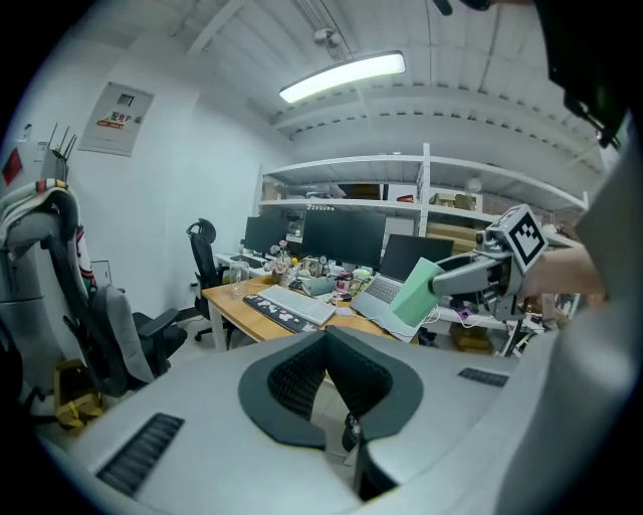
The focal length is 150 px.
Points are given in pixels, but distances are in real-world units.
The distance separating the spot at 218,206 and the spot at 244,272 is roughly 1.270 metres.
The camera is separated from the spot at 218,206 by 1.490 metres.
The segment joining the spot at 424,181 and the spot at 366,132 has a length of 1.358 metres.
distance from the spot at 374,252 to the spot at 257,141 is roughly 2.161 metres
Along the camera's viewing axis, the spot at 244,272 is 0.728 metres out.
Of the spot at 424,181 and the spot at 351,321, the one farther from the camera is the spot at 424,181.
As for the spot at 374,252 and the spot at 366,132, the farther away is the spot at 366,132.
